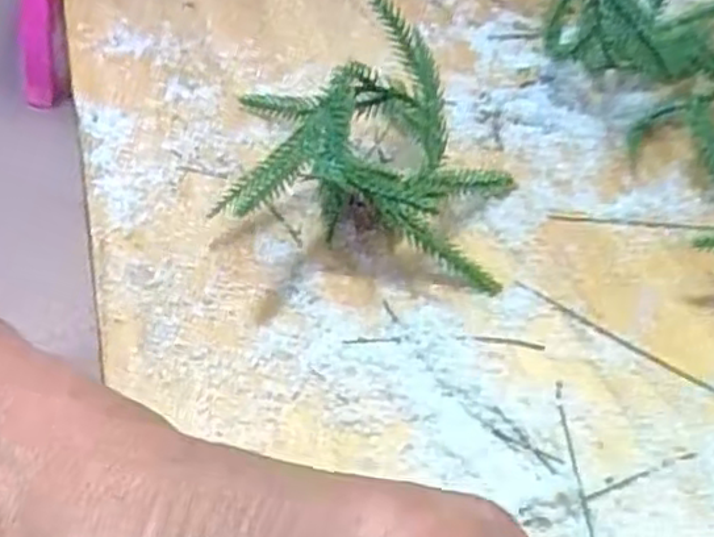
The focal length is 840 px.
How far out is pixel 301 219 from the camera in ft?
1.136

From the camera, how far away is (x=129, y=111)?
1.272 ft

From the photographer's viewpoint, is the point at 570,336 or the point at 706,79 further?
the point at 706,79

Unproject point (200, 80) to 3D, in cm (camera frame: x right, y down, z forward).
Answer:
(-7.8, -9.3, 41.5)

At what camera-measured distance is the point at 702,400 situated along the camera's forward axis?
0.982 ft

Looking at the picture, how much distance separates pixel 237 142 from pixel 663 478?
8.68 inches

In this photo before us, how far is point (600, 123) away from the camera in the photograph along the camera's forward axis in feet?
1.322

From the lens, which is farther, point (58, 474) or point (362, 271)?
point (362, 271)

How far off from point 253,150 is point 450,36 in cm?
14.8

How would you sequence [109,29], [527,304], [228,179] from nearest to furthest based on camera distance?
1. [527,304]
2. [228,179]
3. [109,29]

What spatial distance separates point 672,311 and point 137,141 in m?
0.238

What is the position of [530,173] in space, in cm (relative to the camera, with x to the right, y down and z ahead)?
(7.7, -4.2, 37.5)

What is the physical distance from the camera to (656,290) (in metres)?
0.333

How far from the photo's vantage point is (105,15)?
45.3 centimetres

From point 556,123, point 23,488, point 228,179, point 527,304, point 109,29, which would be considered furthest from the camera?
point 109,29

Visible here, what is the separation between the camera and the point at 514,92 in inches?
16.35

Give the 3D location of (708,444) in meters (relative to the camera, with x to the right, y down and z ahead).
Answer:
(0.117, 0.059, 0.286)

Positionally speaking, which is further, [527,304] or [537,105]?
[537,105]

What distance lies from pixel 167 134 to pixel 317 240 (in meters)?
0.097

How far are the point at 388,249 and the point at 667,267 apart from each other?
0.368 ft

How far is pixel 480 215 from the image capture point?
35.1 cm

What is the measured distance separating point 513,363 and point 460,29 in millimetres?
218

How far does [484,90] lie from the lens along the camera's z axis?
1.362 ft
